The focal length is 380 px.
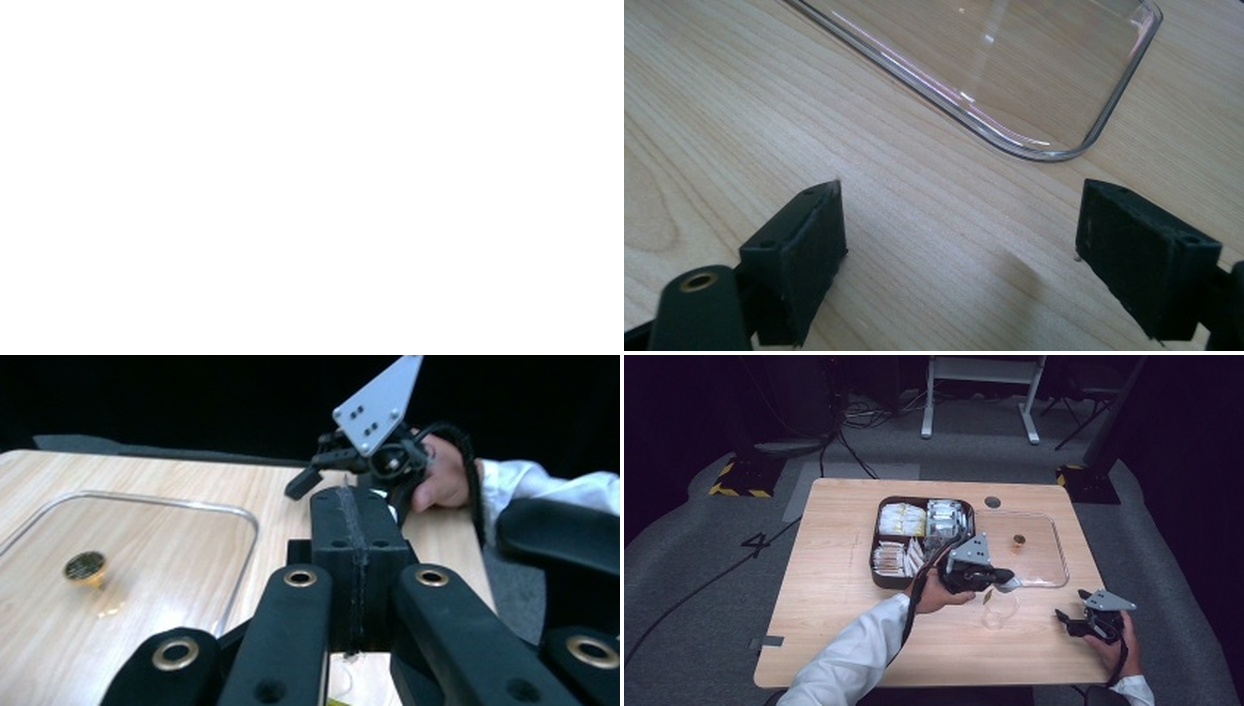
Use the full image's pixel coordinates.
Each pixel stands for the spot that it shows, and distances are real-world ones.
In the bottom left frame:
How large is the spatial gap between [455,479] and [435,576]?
1.028ft

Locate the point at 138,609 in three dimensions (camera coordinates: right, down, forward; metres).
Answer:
(-0.148, 0.069, 0.330)

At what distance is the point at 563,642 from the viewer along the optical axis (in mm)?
61

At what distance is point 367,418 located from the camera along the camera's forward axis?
296 millimetres

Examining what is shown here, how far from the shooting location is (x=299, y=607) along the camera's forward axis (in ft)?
0.225

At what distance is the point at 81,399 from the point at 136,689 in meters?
1.222

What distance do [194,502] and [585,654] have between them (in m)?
0.416

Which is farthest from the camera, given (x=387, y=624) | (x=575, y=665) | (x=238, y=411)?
(x=238, y=411)

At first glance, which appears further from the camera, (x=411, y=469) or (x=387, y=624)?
(x=411, y=469)

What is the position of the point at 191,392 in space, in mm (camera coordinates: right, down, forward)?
(-293, -340, 931)

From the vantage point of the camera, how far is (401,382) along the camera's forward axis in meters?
0.285

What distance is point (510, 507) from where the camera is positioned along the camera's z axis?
376mm

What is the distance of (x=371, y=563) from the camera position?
8.7cm

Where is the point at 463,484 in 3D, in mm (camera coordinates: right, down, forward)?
(154, -46, 373)

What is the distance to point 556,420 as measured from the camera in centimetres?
73.1

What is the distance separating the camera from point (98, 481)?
1.520 ft

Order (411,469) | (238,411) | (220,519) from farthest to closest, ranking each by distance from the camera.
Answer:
(238,411)
(220,519)
(411,469)

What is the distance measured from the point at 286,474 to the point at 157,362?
641 millimetres

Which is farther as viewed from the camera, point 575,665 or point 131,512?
point 131,512

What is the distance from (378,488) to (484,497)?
0.130m

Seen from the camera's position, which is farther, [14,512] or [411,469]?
[14,512]

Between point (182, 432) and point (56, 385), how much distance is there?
37.6cm

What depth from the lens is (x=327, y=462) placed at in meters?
0.374
